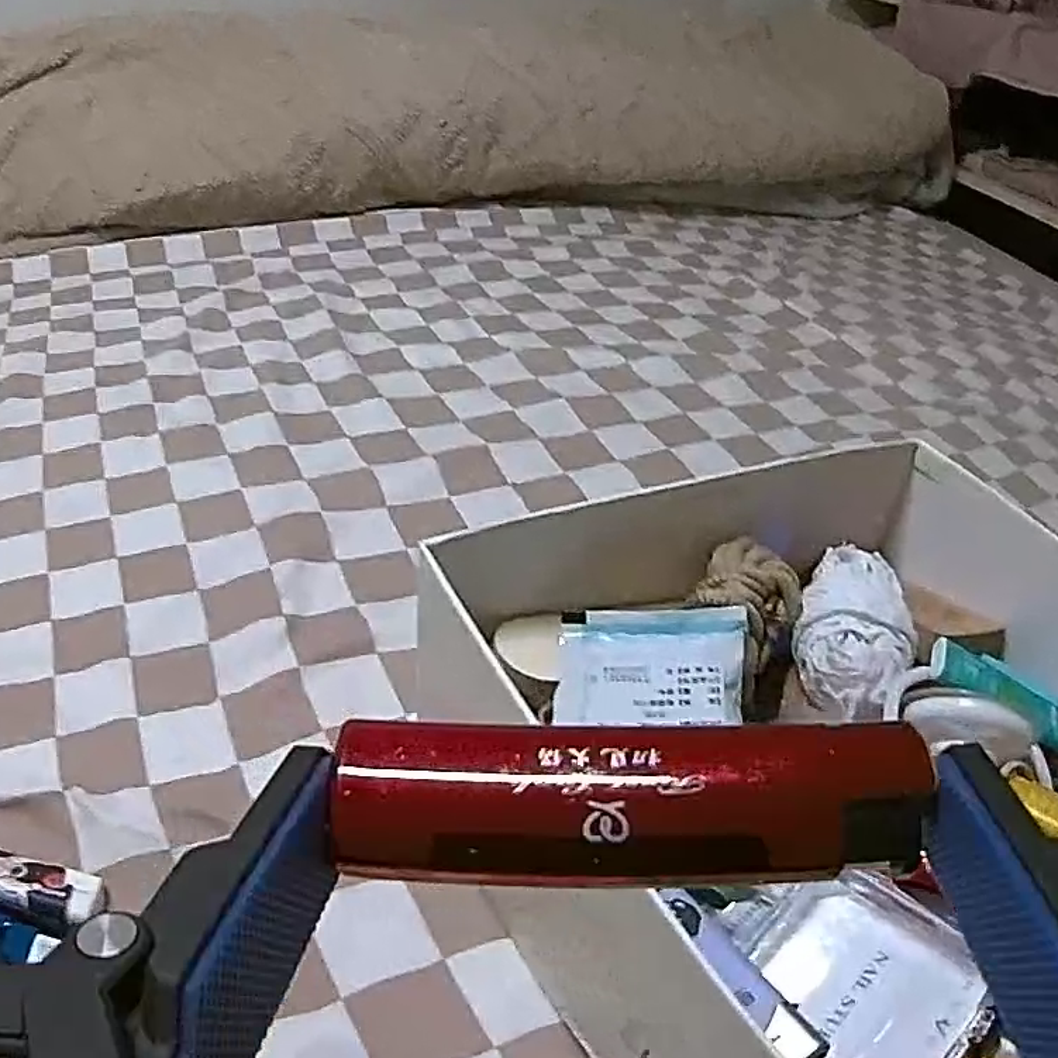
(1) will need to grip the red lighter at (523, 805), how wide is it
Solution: approx. 2.0 centimetres
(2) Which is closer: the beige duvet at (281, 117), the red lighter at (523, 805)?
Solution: the red lighter
